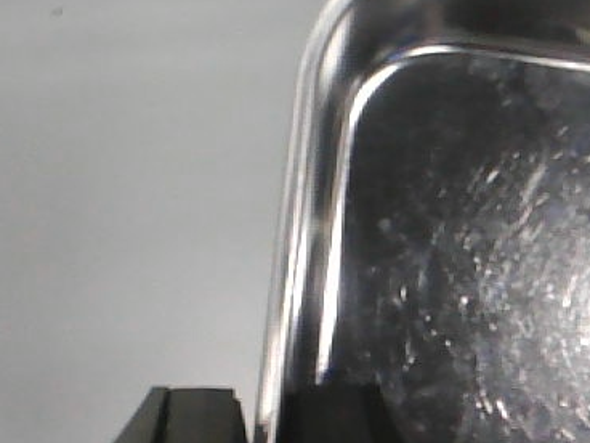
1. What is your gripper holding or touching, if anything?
My gripper's dark fingers are at the rim of a shiny metal tray, which they seem to be gripping or about to grip.
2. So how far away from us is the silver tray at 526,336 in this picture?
0.6 ft
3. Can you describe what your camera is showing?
A shiny silver tray with a raised rim and a rounded corner sits on a plain grey surface, with the dark fingers of my gripper at its edge.
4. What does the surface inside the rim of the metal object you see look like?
Shiny, with speckled bright reflections
